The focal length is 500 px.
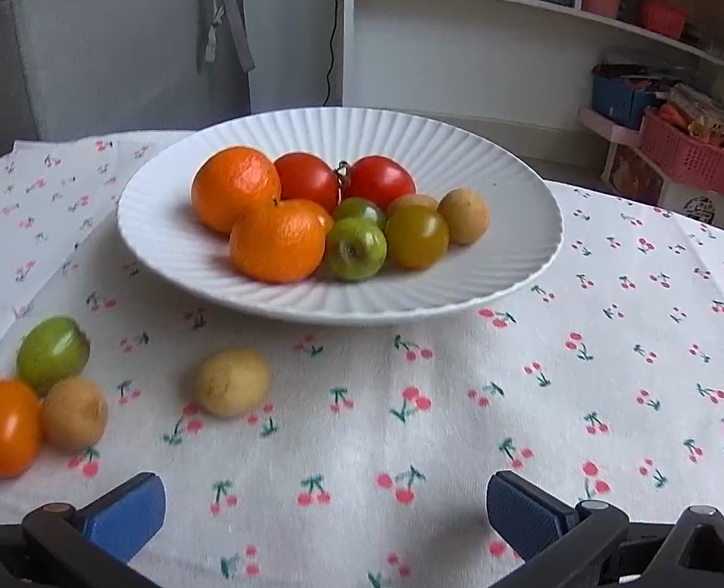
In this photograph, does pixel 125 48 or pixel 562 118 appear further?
pixel 562 118

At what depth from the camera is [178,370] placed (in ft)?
0.625

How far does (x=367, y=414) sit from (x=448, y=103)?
1.218 meters

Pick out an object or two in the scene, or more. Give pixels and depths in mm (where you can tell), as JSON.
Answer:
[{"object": "green fruit", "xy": [51, 354], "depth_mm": 169}, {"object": "brown fruit", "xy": [75, 412], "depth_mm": 148}, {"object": "grey sofa", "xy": [75, 39], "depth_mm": 403}, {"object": "white ribbed plate", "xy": [169, 254]}, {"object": "orange tomato", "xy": [3, 426], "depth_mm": 135}]

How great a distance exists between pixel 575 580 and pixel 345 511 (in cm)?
9.9

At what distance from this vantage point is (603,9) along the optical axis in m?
0.893

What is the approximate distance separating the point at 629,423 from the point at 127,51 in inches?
24.54

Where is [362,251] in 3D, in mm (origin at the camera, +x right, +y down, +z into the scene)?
(0, -17, 198)

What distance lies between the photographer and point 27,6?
0.316 m

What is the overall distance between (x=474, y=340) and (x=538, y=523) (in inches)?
4.67

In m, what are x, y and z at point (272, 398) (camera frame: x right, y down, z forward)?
(-0.033, 0.039, 0.182)

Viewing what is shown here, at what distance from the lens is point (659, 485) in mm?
155

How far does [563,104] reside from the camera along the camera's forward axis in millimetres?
1215

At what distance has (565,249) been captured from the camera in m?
0.280

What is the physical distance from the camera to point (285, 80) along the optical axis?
115.6cm

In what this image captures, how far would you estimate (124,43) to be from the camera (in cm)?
50.1

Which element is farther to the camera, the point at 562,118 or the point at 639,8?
the point at 562,118

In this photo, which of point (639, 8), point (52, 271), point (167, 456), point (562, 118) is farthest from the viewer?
point (562, 118)
